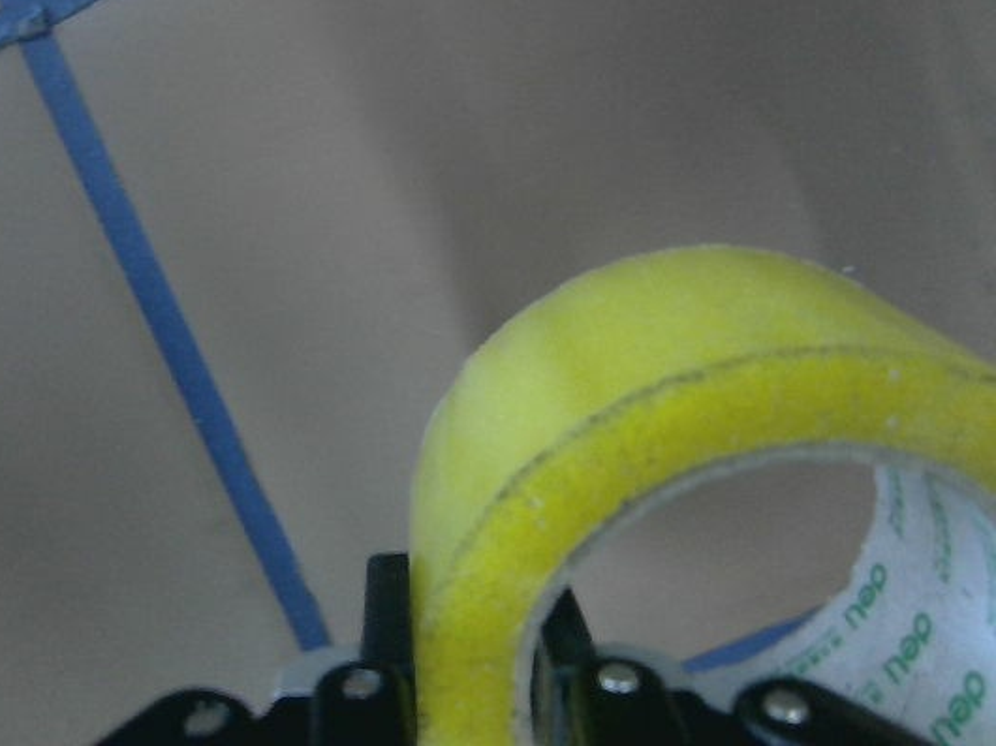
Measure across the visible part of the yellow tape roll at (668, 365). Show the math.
Real size ≈ 8.0 cm
Edge pixels: (415, 581), (915, 321)
Size in pixels = √((915 - 415)² + (581 - 321)²) = 564 px
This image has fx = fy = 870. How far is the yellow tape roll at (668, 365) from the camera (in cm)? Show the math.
Depth = focal length · real size / size in pixels = 870 · 8.0 / 564 = 12.3 cm
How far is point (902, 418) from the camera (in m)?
0.112
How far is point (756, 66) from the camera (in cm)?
21.6
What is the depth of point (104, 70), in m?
0.225
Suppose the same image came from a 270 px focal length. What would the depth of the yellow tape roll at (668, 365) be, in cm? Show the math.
Depth = focal length · real size / size in pixels = 270 · 8.0 / 564 = 3.8 cm
